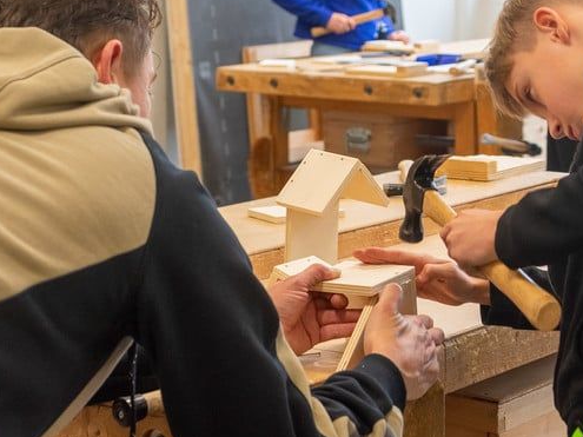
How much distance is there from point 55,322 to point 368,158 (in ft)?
16.3

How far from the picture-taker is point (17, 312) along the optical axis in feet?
4.59

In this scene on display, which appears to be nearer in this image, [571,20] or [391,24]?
[571,20]

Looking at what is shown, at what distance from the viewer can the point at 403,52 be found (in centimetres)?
648

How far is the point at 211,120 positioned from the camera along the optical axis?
7.51m

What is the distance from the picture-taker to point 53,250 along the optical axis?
142 centimetres

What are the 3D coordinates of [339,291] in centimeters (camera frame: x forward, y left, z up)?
(207, -8, -12)

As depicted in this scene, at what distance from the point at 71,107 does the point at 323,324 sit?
30.3 inches

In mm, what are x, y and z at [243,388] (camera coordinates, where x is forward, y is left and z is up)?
(1498, 57, -202)

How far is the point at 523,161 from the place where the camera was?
3.45 metres

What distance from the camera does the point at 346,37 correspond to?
7.05 metres

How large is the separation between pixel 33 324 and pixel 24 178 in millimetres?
165

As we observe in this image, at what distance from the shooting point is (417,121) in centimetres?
636

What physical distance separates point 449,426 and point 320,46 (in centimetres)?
473

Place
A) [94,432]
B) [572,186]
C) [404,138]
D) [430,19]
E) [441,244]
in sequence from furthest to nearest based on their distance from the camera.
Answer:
[430,19]
[404,138]
[441,244]
[94,432]
[572,186]

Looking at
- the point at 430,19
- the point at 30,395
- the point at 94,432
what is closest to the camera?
the point at 30,395

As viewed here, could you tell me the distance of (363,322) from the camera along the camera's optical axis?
203cm

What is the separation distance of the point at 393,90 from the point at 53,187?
4.29 m

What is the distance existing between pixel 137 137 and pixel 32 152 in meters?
0.13

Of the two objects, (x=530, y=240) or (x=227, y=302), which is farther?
(x=530, y=240)

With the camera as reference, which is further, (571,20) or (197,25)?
(197,25)

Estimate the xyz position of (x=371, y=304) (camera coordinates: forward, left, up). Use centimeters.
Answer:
(205, -13, -14)

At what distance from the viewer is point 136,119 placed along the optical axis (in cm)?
153
